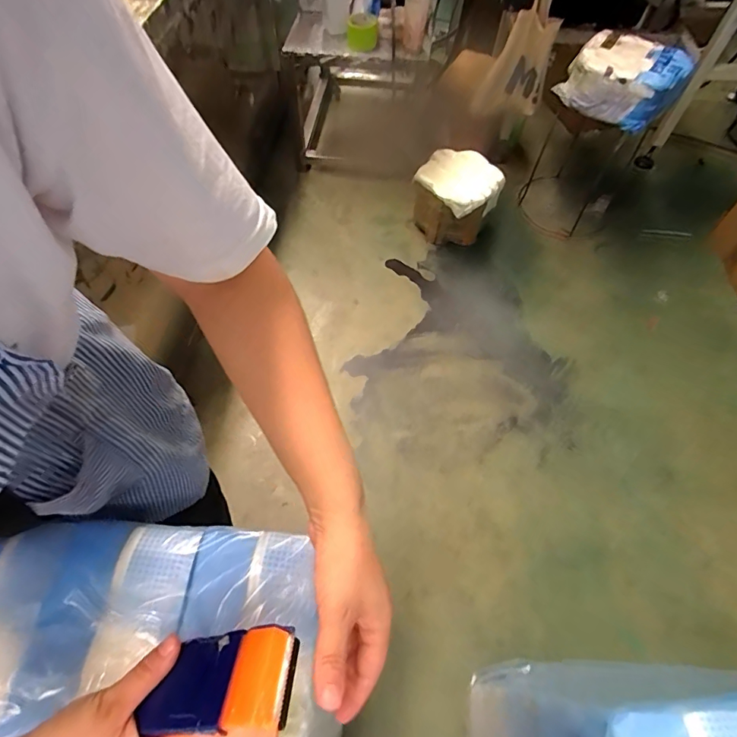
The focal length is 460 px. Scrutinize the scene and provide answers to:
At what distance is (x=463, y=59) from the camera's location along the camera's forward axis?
1968 mm

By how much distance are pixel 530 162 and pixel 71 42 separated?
6.647 ft

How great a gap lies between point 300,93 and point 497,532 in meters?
1.619

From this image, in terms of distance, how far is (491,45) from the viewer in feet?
5.995

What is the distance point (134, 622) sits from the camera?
424 millimetres

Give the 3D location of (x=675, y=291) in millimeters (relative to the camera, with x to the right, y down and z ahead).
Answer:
(1093, -277, 1662)

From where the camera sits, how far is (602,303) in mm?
1739

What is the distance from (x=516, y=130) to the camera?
5.772 feet

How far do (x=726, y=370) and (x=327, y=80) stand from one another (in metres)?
2.094

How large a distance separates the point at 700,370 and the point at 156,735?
185.3 cm

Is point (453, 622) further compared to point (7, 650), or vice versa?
point (453, 622)

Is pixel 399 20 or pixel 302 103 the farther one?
pixel 302 103

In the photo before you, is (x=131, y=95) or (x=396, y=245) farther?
(x=396, y=245)

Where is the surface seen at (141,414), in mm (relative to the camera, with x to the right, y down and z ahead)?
(-246, 49, 487)

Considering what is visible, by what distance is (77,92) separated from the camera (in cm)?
17.5

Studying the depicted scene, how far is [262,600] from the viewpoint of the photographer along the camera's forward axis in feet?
1.448

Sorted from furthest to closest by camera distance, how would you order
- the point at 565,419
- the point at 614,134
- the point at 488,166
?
the point at 614,134 > the point at 488,166 > the point at 565,419

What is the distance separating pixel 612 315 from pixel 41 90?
1857 millimetres

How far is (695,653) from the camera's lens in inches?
40.08

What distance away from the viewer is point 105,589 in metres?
0.438

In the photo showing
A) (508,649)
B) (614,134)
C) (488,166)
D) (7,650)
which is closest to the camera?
(7,650)

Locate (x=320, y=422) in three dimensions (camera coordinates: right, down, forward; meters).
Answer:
(-0.036, 0.039, 0.334)

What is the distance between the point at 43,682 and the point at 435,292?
141.9 cm
